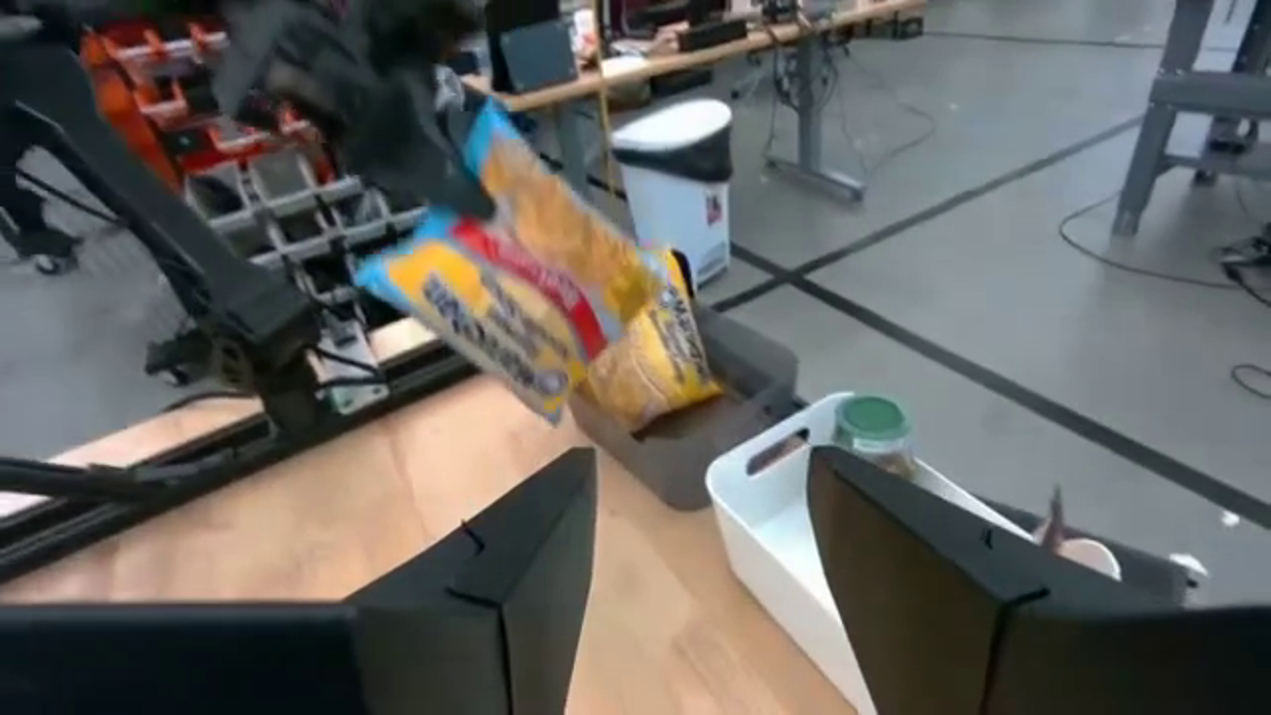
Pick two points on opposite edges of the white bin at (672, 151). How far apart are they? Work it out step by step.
True size ~ 36.9 cm
Edges: (626, 193), (727, 193)
Size in the image = 727 - 626 = 101 px
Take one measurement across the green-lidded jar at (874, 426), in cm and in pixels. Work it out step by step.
True size ~ 4.7 cm
Edges: (836, 408), (911, 445)
Size in the image = sqrt((911 - 836)**2 + (445 - 408)**2) = 84 px
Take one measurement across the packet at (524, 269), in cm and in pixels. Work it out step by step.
True size ~ 11.3 cm
Edges: (442, 206), (615, 340)
Size in the image = sqrt((615 - 442)**2 + (340 - 206)**2) = 219 px
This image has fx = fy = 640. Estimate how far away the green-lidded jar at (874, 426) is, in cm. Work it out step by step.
Distance from the camera = focal length * true size / size in the image = 640 * 4.7 / 84 = 35.8 cm
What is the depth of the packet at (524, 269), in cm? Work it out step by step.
Distance from the camera = focal length * true size / size in the image = 640 * 11.3 / 219 = 33.0 cm
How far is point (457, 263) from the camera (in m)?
0.326
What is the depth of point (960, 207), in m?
2.708
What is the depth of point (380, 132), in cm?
32.1
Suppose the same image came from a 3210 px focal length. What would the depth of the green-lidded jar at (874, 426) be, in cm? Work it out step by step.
Distance from the camera = focal length * true size / size in the image = 3210 * 4.7 / 84 = 179.6 cm
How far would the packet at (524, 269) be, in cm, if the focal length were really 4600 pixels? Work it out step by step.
Distance from the camera = focal length * true size / size in the image = 4600 * 11.3 / 219 = 237.4 cm
